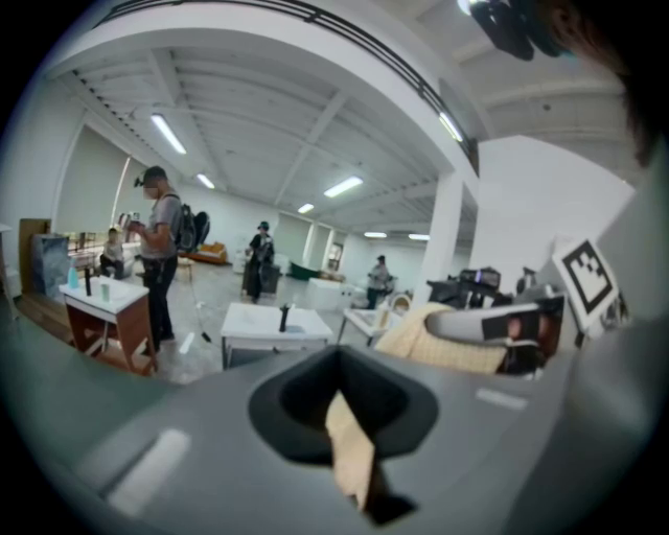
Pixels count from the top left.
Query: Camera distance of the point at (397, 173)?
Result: 2.26 m
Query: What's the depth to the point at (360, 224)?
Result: 5.31 m
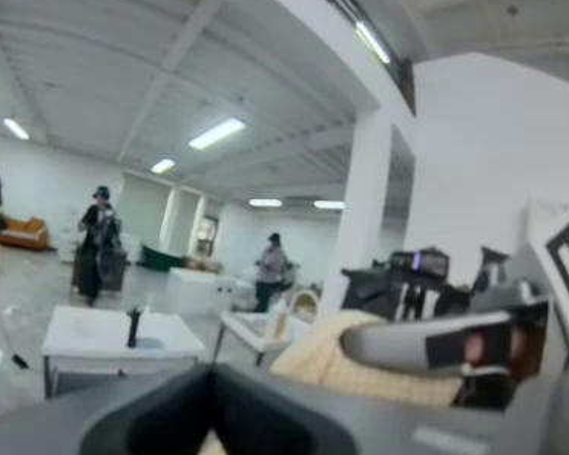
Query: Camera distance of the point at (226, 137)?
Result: 3.48 m
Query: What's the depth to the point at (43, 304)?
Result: 1.61 m
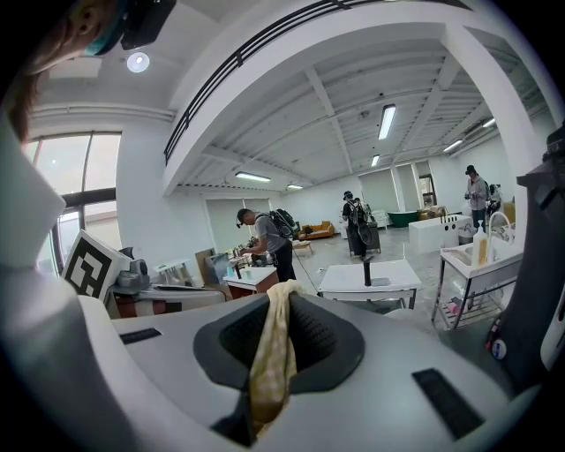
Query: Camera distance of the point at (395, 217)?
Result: 4.19 m
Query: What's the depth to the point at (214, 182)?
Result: 3.56 m
